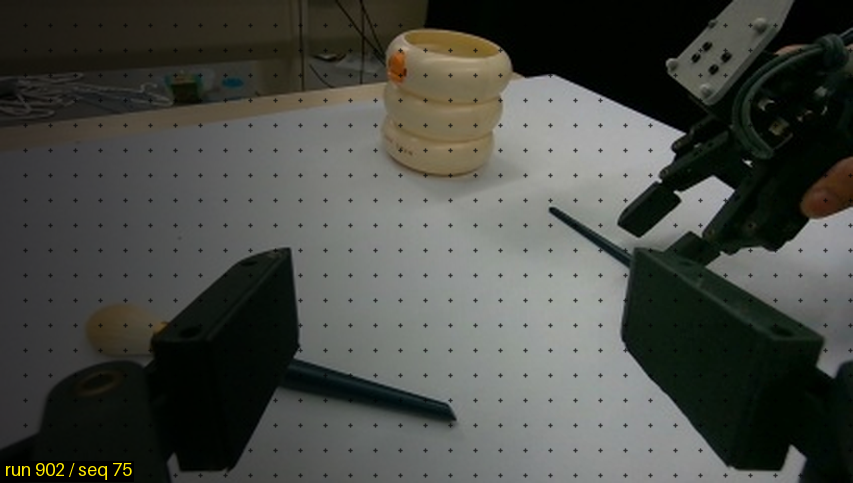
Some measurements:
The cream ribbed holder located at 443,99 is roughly 9.7 centimeters across.
